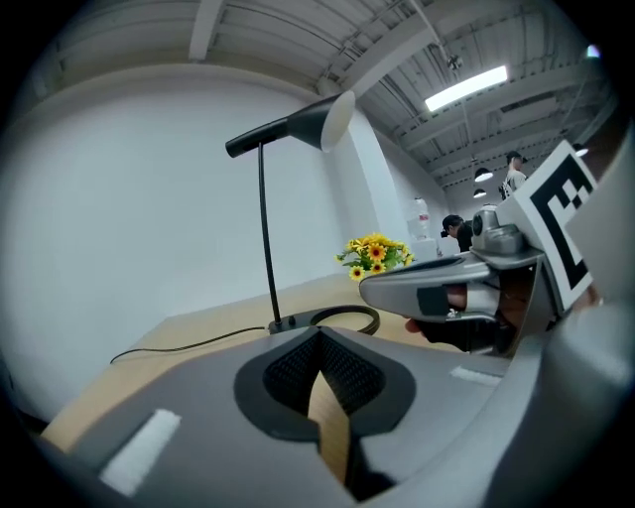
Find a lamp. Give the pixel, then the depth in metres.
x=265, y=232, 0.28 m
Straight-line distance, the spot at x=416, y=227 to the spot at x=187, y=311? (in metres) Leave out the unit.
1.97
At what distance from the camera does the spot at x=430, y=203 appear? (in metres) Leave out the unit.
3.01
